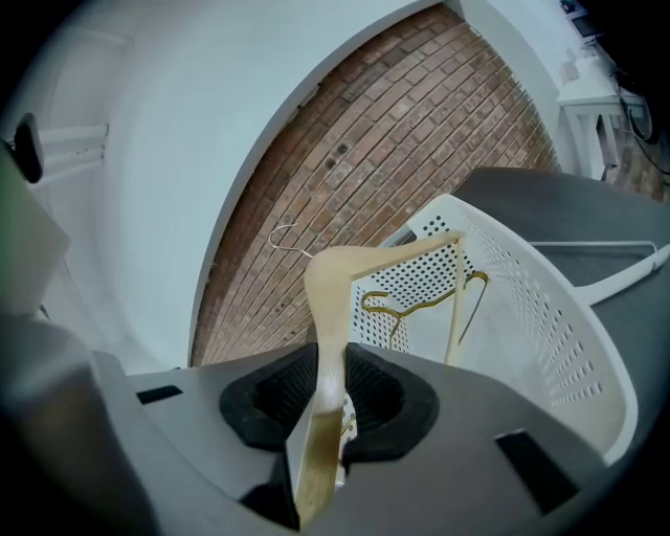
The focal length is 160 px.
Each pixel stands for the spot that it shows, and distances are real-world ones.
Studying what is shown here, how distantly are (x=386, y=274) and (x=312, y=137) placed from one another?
57.5 centimetres

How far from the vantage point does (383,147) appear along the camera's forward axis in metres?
0.505

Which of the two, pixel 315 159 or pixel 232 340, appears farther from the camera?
pixel 232 340

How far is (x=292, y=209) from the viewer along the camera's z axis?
64.6 cm

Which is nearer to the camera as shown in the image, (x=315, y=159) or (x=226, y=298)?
(x=315, y=159)

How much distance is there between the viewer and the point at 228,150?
0.420 m

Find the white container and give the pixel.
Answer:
(545, 314)

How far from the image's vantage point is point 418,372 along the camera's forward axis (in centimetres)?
6.2

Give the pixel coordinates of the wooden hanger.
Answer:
(333, 281)

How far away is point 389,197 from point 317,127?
1.296ft

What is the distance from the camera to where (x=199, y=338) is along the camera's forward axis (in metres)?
1.239

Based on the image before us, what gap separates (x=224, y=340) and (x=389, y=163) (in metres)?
1.711

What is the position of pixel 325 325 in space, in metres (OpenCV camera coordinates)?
(-0.006, 0.046, 0.117)

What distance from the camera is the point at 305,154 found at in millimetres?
540

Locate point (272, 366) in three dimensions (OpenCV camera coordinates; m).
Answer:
(-0.030, 0.052, 0.070)

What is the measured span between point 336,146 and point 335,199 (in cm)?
20.9

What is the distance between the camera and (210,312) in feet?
3.300

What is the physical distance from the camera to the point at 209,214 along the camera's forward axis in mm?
529
